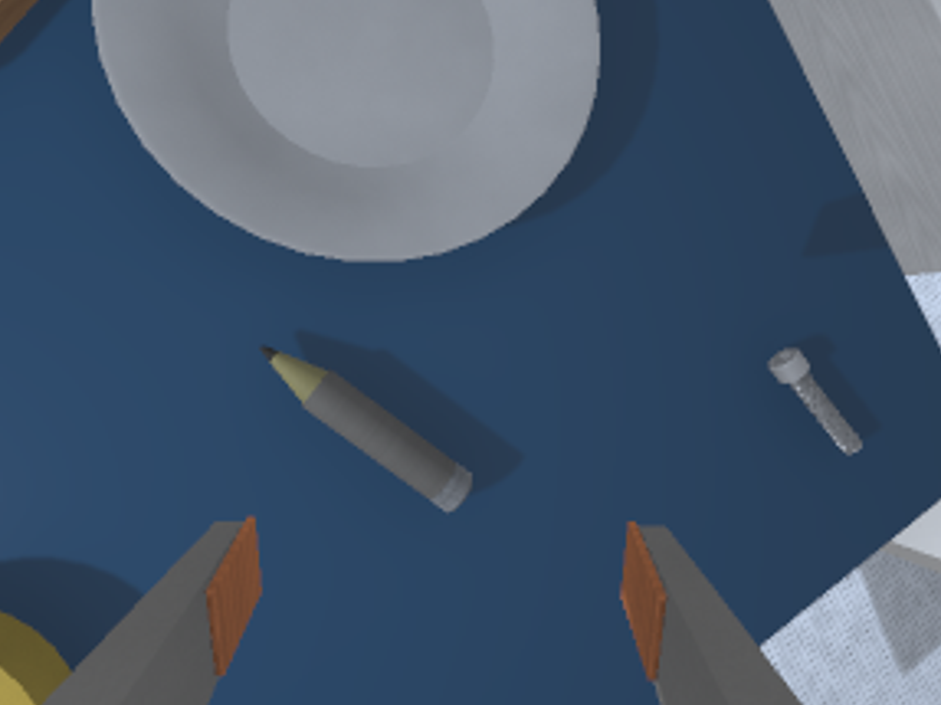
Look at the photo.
Q1. Must the end effector translate rightward to align with the bolt?
A1. Yep

Q2. Would you say the plate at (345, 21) is less than 0.29 m from the gripper's fingertips?
A2. Yep

Q3. Check whether the marker sits less than 0.06 m away from the jaw tips.
A3. Nope

Q4. Is point (906, 359) less than 0.2 m away from the gripper tips or not?
A4. Nope

